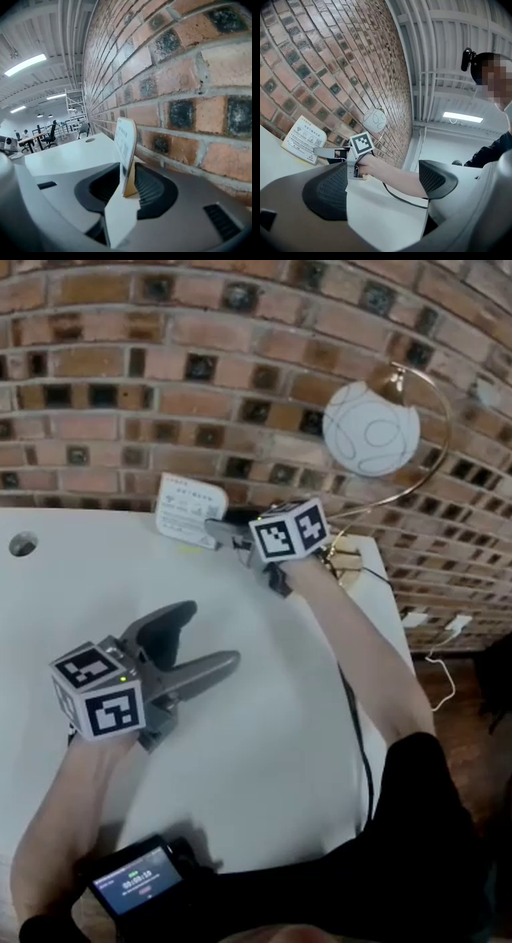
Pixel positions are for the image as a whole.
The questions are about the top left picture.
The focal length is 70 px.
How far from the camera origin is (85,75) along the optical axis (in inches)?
39.92

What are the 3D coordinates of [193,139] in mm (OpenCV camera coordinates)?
(100, 20, 86)

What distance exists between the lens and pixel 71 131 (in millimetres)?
4167

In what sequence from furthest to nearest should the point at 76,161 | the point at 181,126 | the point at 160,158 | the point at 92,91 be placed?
the point at 92,91
the point at 76,161
the point at 160,158
the point at 181,126

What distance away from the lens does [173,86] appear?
0.092m

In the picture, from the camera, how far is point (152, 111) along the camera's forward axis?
144 millimetres

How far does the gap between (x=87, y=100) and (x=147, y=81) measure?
62.37 inches

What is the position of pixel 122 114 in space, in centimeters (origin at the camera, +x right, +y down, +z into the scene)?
(-1.1, -4.0, 25.4)

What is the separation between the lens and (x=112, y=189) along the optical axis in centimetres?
8.0

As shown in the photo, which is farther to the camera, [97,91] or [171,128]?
[97,91]

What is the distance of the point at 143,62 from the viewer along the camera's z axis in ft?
0.399

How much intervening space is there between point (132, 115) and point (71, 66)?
2827mm

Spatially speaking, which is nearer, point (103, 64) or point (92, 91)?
point (103, 64)

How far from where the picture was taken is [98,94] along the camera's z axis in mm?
497

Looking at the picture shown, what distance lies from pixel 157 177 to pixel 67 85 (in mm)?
4290

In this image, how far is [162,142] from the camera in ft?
0.461

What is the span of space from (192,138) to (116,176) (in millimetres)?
123
